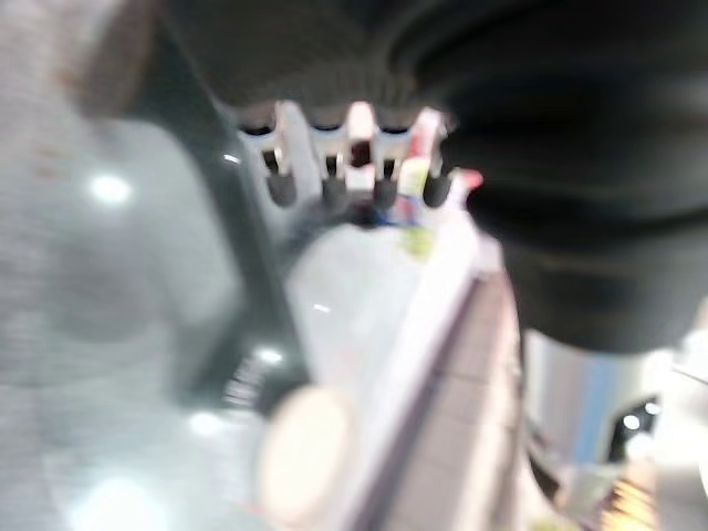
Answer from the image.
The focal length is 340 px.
What's the depth to the spot at (270, 43) in cm?
=> 6.9cm.
Find the depth of the spot at (379, 72). Use cm.
=> 7.2cm.
Could you work out the distance between the spot at (304, 85) and the spot at (379, 72) in cm?
=> 2.0cm.
How far does the spot at (304, 85) lie from the point of view of this shot in cm?
=> 8.2cm.
From the camera, how far is the spot at (243, 74) in cm?
=> 7.4cm.
